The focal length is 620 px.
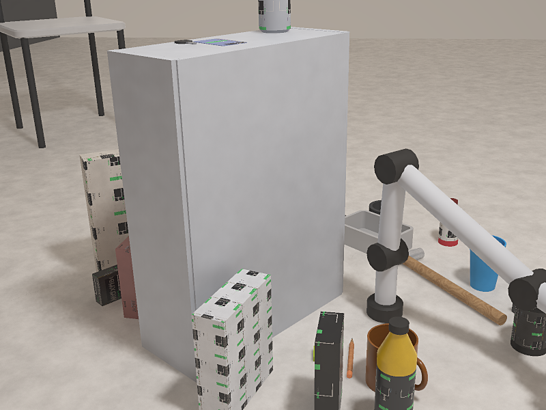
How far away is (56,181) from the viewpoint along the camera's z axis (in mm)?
2113

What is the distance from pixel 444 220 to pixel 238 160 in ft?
1.271

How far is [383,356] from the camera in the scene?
0.931 m

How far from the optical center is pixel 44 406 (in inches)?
41.27

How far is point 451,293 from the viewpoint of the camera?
134.9 centimetres

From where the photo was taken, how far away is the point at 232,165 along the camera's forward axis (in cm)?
102.5

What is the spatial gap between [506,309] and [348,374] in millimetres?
422

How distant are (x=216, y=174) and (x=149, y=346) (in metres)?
0.395

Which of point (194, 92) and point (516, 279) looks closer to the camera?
point (194, 92)

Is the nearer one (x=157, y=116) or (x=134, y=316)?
(x=157, y=116)

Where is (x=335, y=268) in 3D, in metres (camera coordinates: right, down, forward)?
(0.134, 0.136, 1.329)

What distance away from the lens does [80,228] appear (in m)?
1.739

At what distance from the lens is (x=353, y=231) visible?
1.571 metres

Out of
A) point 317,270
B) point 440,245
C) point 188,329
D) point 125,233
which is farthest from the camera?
point 440,245

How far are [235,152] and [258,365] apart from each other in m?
0.368

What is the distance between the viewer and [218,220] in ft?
3.384

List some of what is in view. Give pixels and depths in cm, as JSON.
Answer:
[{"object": "box", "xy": [329, 361], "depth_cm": 94.3}, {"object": "pencil", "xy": [350, 359], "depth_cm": 113.7}, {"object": "card", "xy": [220, 42], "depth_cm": 106.2}]

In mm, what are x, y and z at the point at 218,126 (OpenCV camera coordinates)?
(-87, -125, 979)
